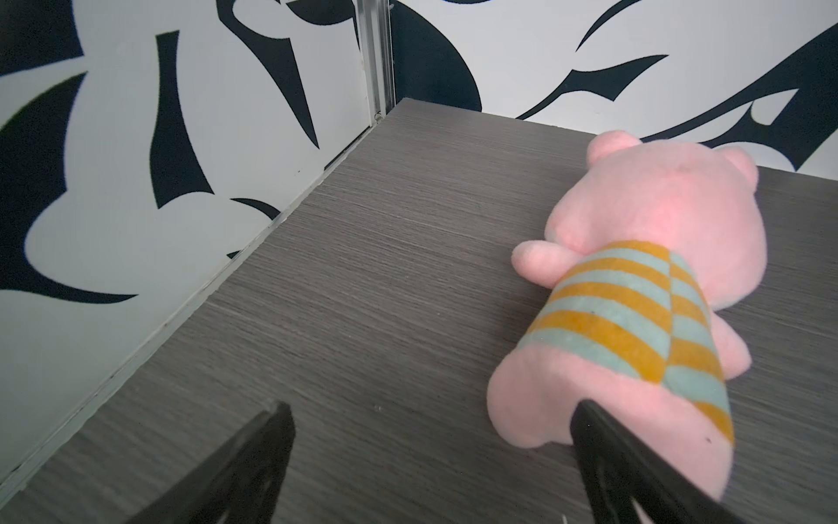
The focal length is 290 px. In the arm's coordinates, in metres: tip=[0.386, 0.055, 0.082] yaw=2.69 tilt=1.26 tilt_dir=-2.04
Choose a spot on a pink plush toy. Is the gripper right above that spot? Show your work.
Pink plush toy: at (657, 272)
Going straight down, the gripper lands at: (419, 469)
Error right in the image ≈ 0.102 m
Error up in the image ≈ 0.053 m
Image right, in the arm's axes = (cos(yaw), sin(yaw)) = (cos(2.69), sin(2.69)) = (-0.900, 0.436)
Image up, in the arm's axes = (-sin(yaw), cos(yaw)) = (-0.436, -0.900)
Move = error right × image right + error up × image up = 0.102 × (-0.900, 0.436) + 0.053 × (-0.436, -0.900) = (-0.115, -0.003) m
New position = tip + move = (0.386, 0.055) + (-0.115, -0.003) = (0.271, 0.052) m
Length of the move = √((-0.115)² + (-0.003)²) = 0.115 m
Lined up (within 0.02 m)? 0.115 ≥ 0.02, so no
